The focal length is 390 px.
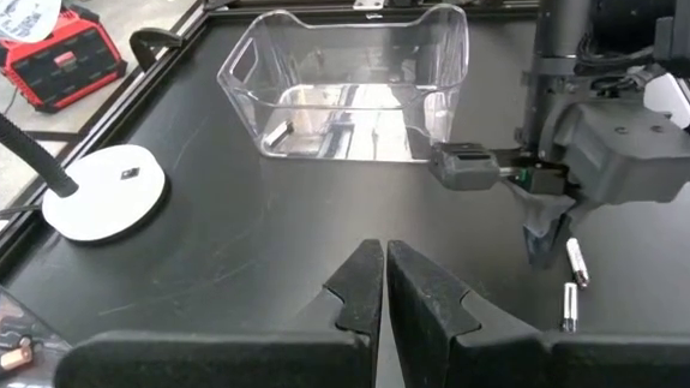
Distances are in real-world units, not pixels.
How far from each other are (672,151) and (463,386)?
0.216 m

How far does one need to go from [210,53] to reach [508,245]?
594mm

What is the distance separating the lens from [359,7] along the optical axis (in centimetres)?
69.5

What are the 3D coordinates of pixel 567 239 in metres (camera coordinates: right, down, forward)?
(0.172, 0.035, 0.298)

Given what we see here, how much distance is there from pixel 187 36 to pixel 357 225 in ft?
1.788

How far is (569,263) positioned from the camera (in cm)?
35.1

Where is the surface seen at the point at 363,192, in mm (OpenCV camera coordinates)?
(20, -1, 438)

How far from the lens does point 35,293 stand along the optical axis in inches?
15.66

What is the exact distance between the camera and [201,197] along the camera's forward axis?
462mm

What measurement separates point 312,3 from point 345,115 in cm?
46.2

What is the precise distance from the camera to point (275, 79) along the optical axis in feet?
1.793

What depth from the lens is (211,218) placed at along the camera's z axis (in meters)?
0.438

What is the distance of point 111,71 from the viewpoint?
278.1cm

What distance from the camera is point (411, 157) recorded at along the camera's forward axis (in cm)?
45.6

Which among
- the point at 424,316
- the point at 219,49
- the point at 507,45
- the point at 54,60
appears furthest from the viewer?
the point at 54,60

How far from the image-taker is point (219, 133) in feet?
1.769

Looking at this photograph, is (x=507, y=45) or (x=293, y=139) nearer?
(x=293, y=139)

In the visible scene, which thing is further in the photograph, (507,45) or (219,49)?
(219,49)

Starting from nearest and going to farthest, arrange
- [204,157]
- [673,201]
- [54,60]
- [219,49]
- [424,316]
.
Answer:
[424,316], [673,201], [204,157], [219,49], [54,60]

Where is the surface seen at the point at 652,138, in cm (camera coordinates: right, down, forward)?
(16.7, -3.0, 20.7)

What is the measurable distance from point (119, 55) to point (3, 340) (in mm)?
3026

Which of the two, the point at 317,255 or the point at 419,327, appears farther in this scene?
the point at 317,255

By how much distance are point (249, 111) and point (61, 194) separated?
0.230m
